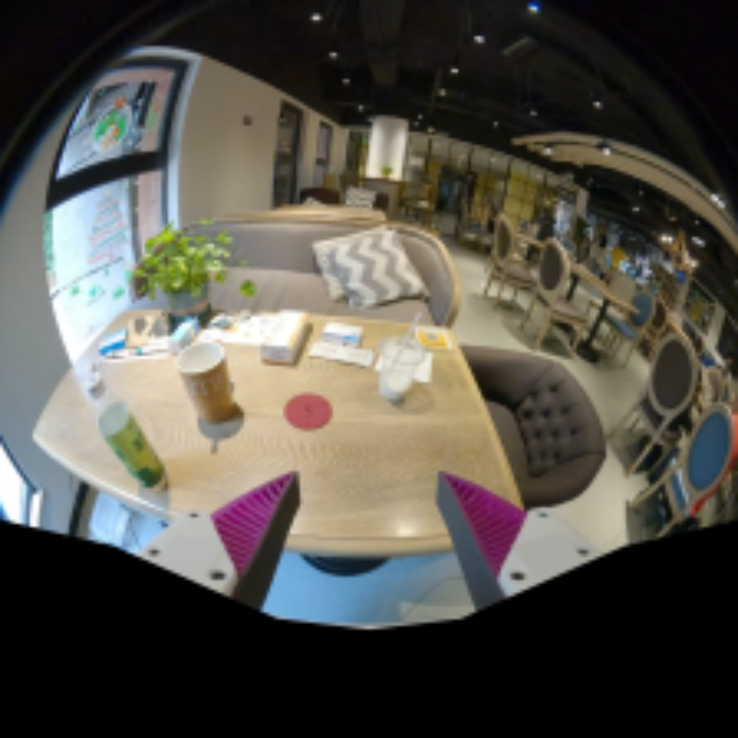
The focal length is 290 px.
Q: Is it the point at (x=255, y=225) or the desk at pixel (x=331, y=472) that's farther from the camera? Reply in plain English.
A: Farther: the point at (x=255, y=225)
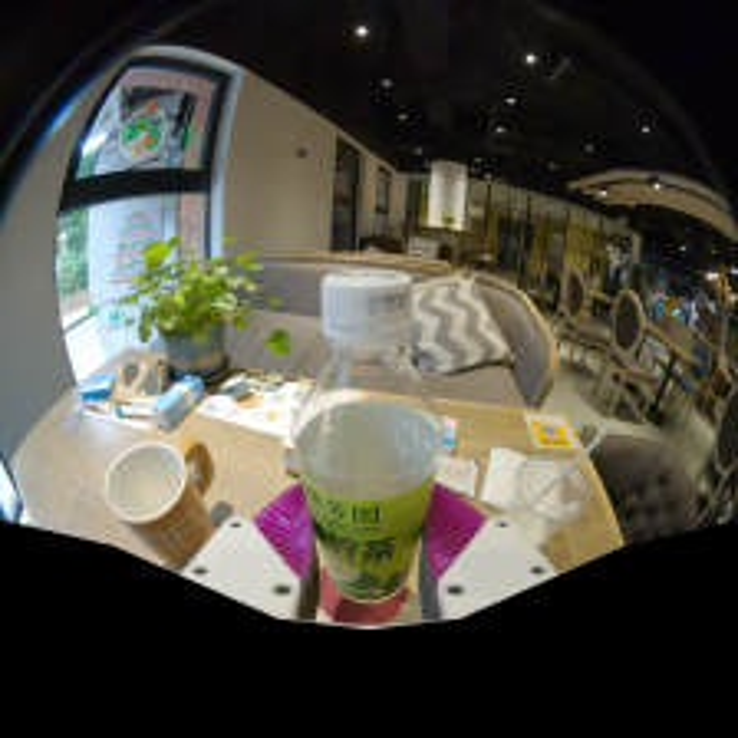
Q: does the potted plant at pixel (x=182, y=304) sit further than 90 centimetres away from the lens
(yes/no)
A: No.
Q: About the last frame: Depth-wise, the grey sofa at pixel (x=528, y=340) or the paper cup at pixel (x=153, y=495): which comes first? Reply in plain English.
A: The paper cup is nearer the lens.
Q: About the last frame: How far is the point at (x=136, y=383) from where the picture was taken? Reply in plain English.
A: The depth is 44.9 centimetres.
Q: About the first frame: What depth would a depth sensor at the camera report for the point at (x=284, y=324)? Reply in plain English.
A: Roughly 65.4 centimetres.
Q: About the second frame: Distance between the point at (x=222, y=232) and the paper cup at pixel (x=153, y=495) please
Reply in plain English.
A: Straight line: 187.1 centimetres.
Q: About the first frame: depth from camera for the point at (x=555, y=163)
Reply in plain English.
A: Approximately 380.8 centimetres.
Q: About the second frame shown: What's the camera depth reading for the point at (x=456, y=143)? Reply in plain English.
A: It's roughly 355.8 centimetres from the lens.
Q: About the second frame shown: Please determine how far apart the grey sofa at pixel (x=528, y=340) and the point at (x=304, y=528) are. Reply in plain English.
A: About 113.7 centimetres apart.
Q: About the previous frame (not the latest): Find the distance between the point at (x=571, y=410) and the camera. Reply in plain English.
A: 72.2 centimetres from the camera.
